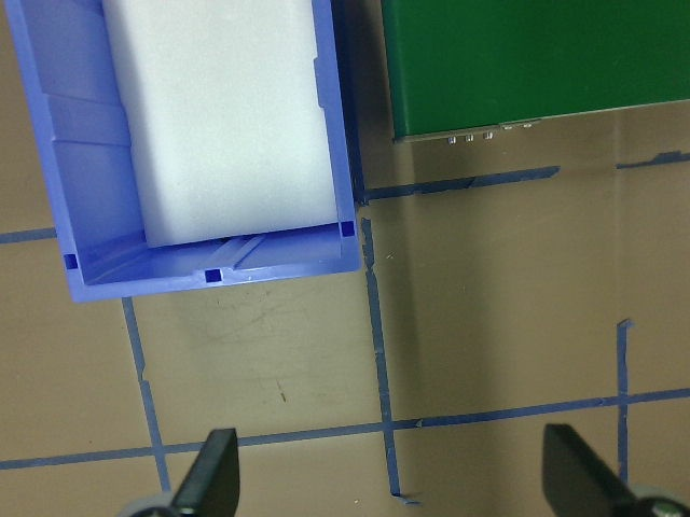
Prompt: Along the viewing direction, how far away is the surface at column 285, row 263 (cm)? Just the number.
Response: 34.5

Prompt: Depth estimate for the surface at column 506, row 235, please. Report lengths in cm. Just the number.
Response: 47.2

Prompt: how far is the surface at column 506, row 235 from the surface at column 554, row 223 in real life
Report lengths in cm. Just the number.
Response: 4.6

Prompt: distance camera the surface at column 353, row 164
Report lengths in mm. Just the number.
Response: 460

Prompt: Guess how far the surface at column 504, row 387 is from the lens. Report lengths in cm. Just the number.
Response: 50.5

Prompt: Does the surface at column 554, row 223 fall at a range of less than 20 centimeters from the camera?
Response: no

